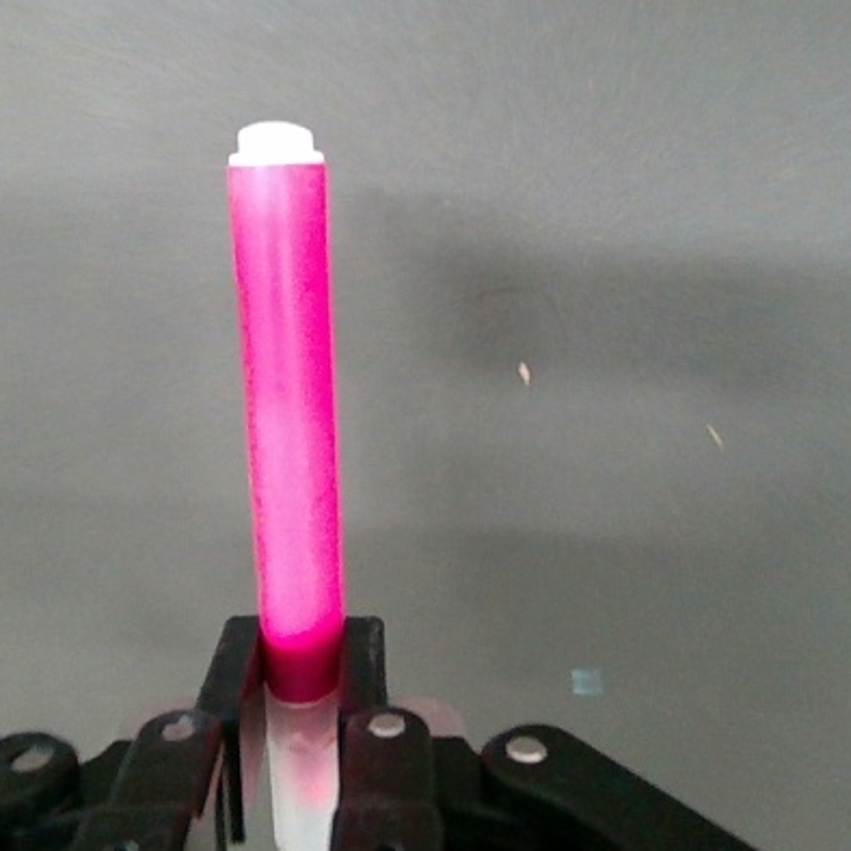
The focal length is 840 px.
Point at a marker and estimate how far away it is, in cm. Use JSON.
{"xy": [277, 178], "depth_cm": 12.4}
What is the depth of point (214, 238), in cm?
21.5
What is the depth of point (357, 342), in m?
0.221
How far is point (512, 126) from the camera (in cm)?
20.3
